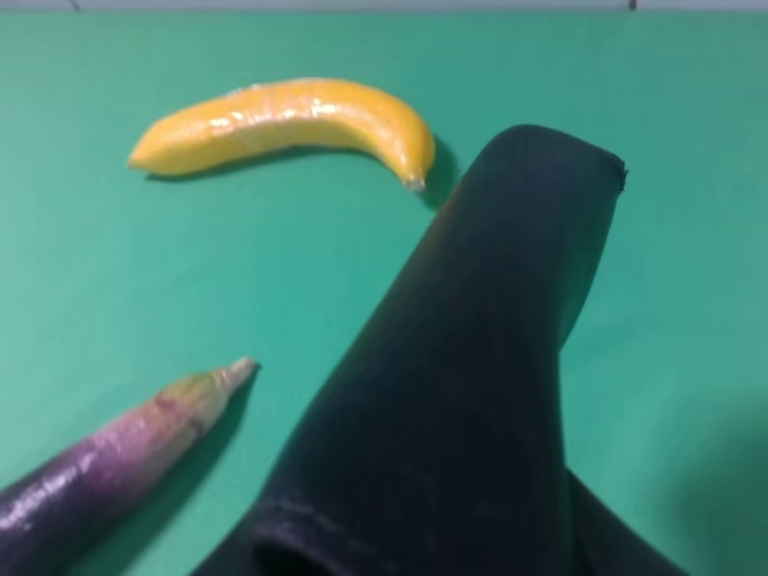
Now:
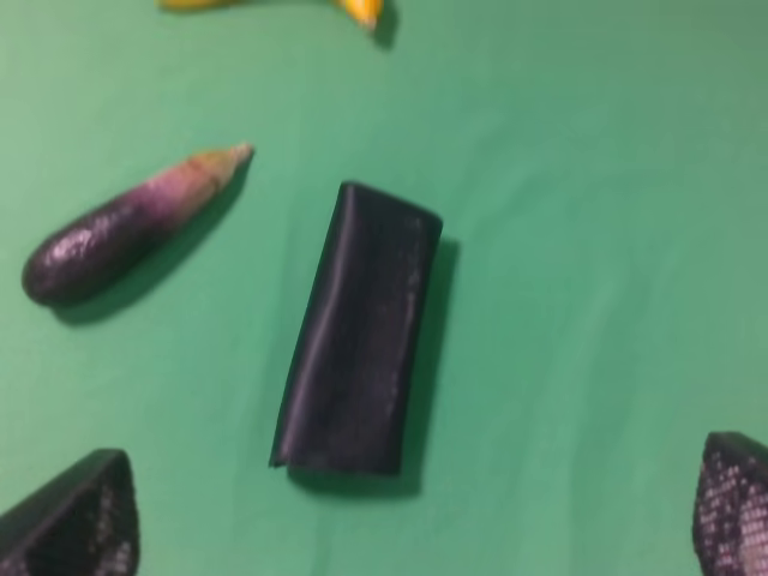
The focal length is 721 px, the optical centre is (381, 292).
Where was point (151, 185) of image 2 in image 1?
[97, 441]
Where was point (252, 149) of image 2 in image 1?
[256, 364]
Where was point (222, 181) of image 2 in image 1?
[208, 421]
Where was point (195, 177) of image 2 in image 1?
[164, 422]
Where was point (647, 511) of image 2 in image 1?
out of view
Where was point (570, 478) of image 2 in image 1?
out of view
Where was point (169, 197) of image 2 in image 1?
[124, 458]
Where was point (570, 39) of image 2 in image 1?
[712, 181]
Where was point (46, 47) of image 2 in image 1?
[6, 232]
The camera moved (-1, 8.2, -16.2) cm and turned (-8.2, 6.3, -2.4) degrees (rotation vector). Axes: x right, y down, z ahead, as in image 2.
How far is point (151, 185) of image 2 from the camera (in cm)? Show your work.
Match in image 1: (97, 441)
Lens distortion: small
Without the rotation = (97, 441) rotated by (8.2, -6.3, 2.4) degrees = (3, 327)
Parallax in x = 3 - 151 = -148 px
Pixels from centre = 3 - 381 = -378 px
Depth = (focal length × move right - pixels from centre × move ahead) / parallax = (721 × (-1) - (-378) × (-16.2)) / (-148) = (-721 - 6123.6) / (-148) = -6844.6 / (-148) = 46.2 cm
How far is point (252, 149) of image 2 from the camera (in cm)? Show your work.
Match in image 1: (256, 364)
Lens distortion: small
Without the rotation = (256, 364) rotated by (8.2, -6.3, 2.4) degrees = (172, 254)
Parallax in y = 254 - 149 = 105 px
Pixels from centre = 254 - 292 = -38 px
Depth = (focal length × move down - pixels from centre × move ahead) / parallax = (721 × 8.2 - (-38) × (-16.2)) / 105 = (5912.2 - 615.6) / 105 = 5296.6 / 105 = 50.4 cm
